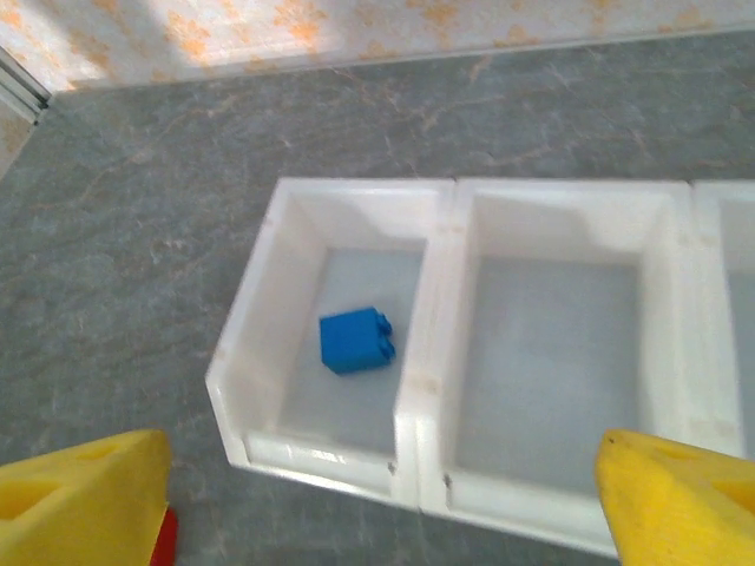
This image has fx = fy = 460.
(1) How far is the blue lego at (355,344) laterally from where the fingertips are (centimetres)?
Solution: Left: 1.7 centimetres
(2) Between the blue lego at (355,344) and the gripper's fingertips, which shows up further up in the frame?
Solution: The blue lego at (355,344)
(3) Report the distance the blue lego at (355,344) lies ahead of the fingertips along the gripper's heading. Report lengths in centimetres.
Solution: 17.5 centimetres
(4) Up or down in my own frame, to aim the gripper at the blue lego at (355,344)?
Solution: Down
